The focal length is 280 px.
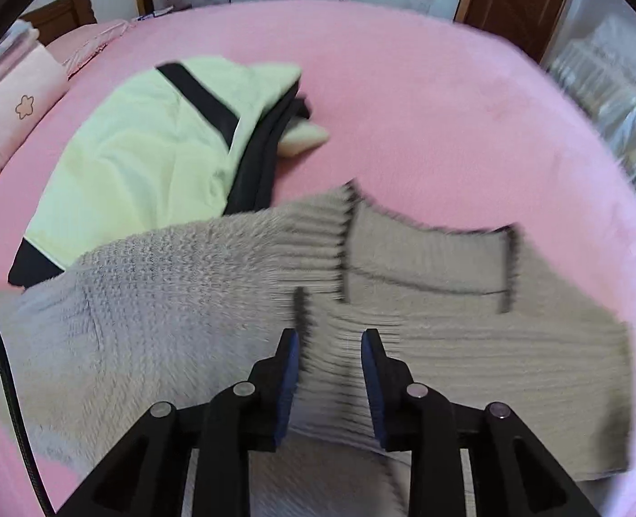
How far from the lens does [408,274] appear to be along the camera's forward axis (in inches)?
6.46

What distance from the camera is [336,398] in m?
0.13

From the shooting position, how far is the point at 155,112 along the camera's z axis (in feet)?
0.68

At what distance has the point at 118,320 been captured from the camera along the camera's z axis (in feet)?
0.39

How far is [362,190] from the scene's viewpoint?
21.1 centimetres

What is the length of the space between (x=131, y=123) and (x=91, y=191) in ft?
0.27

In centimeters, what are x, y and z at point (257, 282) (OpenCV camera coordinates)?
(-3.1, 1.2, 13.9)

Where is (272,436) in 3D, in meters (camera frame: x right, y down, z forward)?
(-0.012, 0.047, 0.063)

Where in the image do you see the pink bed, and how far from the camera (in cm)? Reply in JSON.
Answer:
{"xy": [417, 96], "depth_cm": 29.8}

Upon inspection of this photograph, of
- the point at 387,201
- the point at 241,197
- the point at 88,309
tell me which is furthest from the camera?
the point at 387,201

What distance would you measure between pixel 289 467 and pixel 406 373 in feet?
0.27

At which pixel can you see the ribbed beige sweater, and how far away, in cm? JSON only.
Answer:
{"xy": [219, 287], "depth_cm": 13.2}

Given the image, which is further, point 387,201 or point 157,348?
point 387,201

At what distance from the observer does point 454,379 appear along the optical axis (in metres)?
0.14

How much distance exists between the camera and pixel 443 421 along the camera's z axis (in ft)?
0.19

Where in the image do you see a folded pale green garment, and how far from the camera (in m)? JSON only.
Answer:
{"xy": [146, 142], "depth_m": 0.193}

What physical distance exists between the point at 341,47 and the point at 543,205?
1.316 ft

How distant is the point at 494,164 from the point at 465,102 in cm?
14.0

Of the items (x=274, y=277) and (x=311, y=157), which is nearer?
(x=274, y=277)

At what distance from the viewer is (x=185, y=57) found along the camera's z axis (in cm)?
37.4
